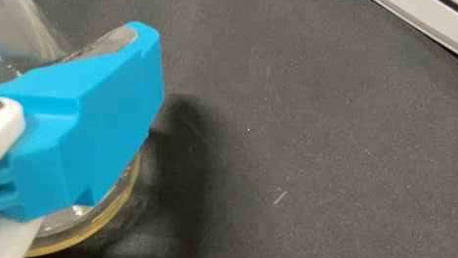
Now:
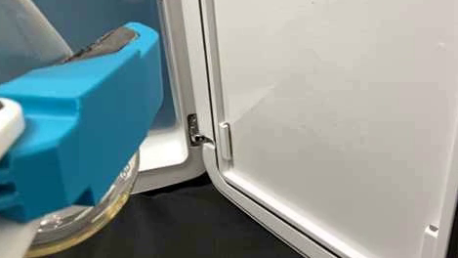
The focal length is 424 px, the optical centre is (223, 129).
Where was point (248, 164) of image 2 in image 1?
out of view
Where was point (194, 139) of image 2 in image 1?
out of view
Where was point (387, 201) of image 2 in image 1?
out of view
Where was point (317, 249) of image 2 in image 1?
out of view
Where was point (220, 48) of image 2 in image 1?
out of view
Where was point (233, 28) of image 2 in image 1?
out of view
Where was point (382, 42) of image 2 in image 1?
out of view
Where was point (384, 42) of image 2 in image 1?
out of view
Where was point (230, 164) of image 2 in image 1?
out of view
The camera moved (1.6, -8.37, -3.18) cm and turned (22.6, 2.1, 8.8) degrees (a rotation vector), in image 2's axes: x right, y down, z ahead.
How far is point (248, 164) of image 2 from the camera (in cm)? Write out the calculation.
Match in image 1: out of view, so can't triangulate
Depth ≈ 35.5 cm
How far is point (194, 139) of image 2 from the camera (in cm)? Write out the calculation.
Match in image 1: out of view, so can't triangulate
Depth ≈ 39.7 cm
